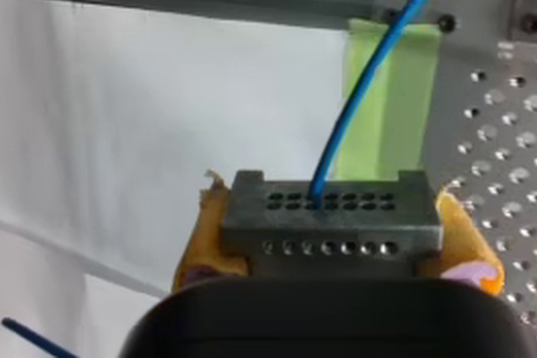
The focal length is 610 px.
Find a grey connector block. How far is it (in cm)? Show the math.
Position in the image: (330, 214)
Opposite edges: (222, 223), (440, 223)
Size in pixels = 440 − 222 = 218 px
Actual size ≈ 4.4 cm
Depth = focal length × actual size ÷ size in pixels = 610 × 4.4 ÷ 218 = 12.3 cm
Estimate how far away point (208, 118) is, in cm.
38.7
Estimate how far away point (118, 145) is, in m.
0.42
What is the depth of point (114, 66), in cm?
40.3
